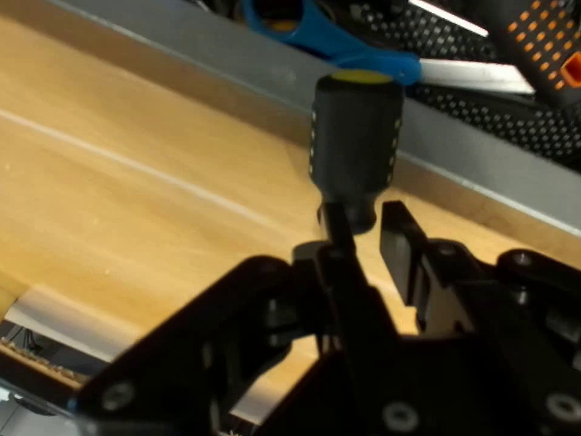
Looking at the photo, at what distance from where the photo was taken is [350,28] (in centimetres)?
25.9

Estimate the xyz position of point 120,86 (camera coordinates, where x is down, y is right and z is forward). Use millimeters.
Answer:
(-59, -75, 201)

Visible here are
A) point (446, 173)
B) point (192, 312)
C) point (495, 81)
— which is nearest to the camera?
point (192, 312)

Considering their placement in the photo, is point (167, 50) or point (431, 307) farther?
point (167, 50)

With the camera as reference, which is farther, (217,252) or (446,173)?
(217,252)

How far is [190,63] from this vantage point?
0.185 meters

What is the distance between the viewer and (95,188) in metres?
0.270

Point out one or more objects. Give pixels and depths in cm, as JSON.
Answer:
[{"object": "screwdriver", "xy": [357, 133], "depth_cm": 15.1}]

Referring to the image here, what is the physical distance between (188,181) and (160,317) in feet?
0.626

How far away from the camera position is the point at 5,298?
451 mm

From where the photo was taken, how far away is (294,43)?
26.4cm

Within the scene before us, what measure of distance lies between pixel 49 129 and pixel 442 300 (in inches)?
8.86

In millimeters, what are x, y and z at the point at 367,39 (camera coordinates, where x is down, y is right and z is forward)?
(-104, 45, 259)

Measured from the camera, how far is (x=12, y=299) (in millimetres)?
455

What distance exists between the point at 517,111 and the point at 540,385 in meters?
0.233

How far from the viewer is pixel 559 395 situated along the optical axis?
0.228 feet

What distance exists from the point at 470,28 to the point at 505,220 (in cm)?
12.0

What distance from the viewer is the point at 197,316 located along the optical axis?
0.326ft
